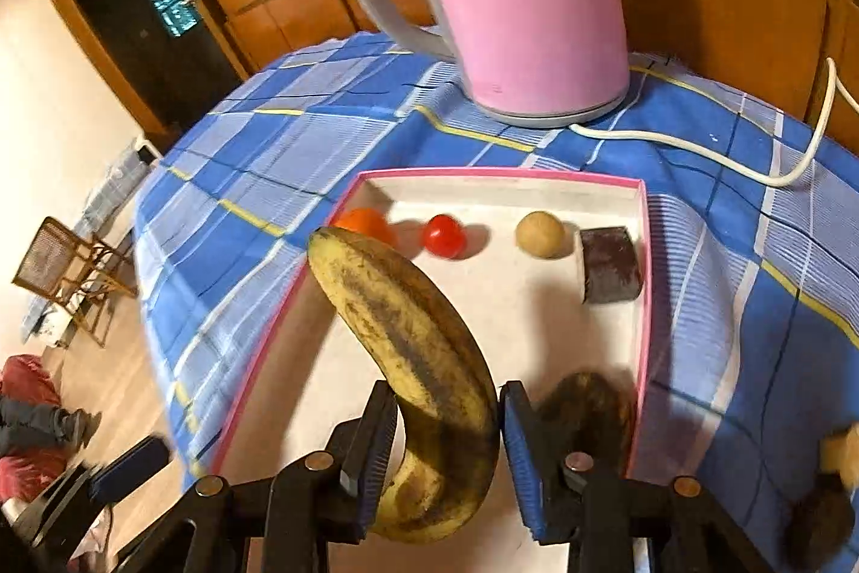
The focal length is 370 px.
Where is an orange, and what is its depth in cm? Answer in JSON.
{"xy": [368, 222], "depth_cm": 21.1}
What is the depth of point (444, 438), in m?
0.103
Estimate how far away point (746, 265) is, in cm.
16.1
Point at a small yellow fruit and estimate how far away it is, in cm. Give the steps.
Position in the image: (539, 233)
Edge pixels: (516, 230), (566, 238)
Apparent size = sqrt((566 - 516)^2 + (238 - 230)^2) = 51 px
Physical size ≈ 2.7 cm
Depth = focal length * physical size / apparent size = 370 * 2.7 / 51 = 19.6 cm
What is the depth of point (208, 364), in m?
0.237
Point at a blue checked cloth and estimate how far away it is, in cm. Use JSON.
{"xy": [744, 386], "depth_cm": 12.4}
